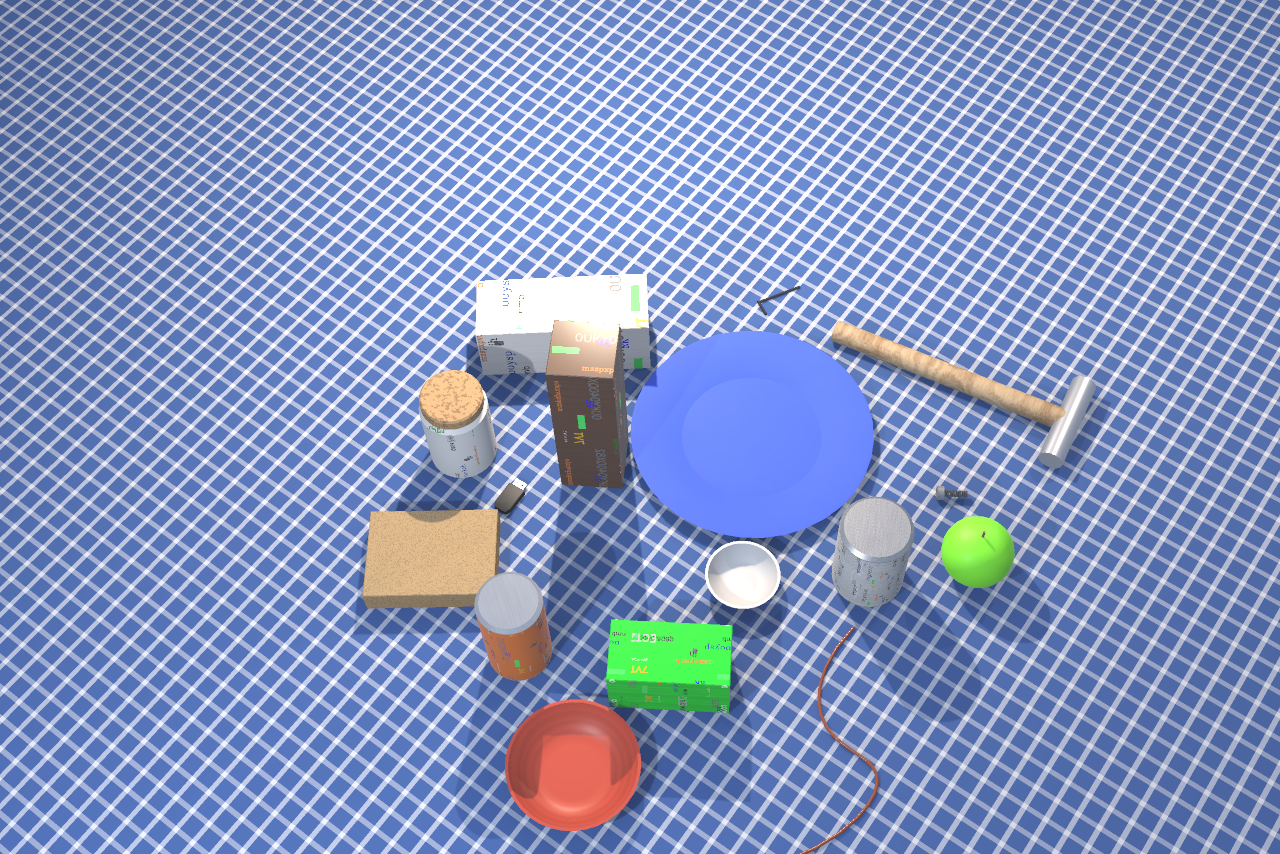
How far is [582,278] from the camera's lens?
1.749m

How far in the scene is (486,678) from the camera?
5.207ft

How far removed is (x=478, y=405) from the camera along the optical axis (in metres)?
1.624

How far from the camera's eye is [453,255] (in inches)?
73.76

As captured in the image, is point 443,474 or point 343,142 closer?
point 443,474

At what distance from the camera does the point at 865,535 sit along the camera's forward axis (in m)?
1.536

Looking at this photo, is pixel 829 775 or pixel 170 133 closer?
pixel 829 775

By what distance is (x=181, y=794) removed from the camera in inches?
60.36

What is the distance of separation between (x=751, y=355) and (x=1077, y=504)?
39.2 cm

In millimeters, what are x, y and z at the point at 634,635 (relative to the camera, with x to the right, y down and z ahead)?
(-5, 204, 1530)

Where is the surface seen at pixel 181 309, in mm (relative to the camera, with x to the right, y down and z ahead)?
(-542, -139, 1844)

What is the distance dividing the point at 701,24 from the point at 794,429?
0.638m

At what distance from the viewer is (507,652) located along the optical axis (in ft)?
4.988

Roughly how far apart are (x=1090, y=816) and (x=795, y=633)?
33.4cm

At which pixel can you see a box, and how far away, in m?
(430, 557), 1.627 m

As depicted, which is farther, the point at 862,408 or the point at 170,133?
the point at 170,133

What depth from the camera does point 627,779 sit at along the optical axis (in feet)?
4.959

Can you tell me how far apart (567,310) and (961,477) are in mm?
468
